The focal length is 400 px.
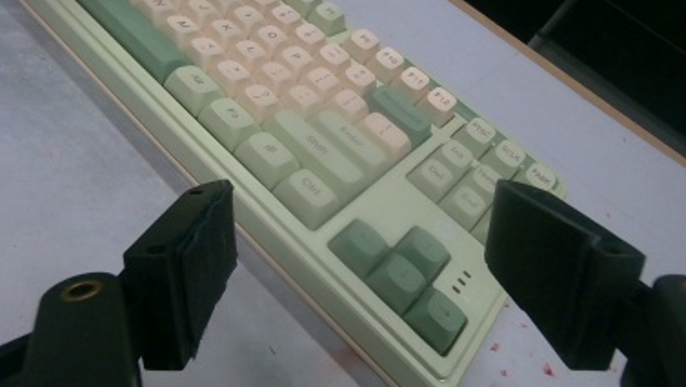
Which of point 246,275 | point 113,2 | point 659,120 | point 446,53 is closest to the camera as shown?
point 246,275

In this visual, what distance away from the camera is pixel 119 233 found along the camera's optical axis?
0.475ft

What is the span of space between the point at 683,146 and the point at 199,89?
175.0 cm

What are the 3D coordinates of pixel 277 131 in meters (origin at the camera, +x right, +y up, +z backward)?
(-0.028, 0.027, -0.170)

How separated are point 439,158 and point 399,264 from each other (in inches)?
2.69

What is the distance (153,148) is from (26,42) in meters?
0.086

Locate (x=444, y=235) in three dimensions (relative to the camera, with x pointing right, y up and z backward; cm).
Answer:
(4.4, -1.8, -17.3)

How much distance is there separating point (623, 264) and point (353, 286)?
0.089m

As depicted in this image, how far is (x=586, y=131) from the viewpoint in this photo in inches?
13.93

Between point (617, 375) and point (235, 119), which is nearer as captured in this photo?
point (235, 119)

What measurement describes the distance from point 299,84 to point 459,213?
99 millimetres

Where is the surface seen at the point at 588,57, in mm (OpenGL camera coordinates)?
(882, 491, -1442)

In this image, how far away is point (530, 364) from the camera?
179 mm

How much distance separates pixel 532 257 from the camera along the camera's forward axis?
0.274ft

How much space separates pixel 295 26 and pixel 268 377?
0.178 metres

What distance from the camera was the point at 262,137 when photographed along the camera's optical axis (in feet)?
0.533

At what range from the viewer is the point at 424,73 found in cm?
24.4

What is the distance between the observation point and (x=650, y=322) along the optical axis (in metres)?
0.063

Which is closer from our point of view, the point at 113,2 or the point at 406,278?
the point at 406,278

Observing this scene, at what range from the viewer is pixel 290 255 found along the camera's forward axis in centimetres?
14.8

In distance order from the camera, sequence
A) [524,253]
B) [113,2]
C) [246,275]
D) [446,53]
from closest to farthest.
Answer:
[524,253] → [246,275] → [113,2] → [446,53]

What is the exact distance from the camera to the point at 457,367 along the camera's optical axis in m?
0.140
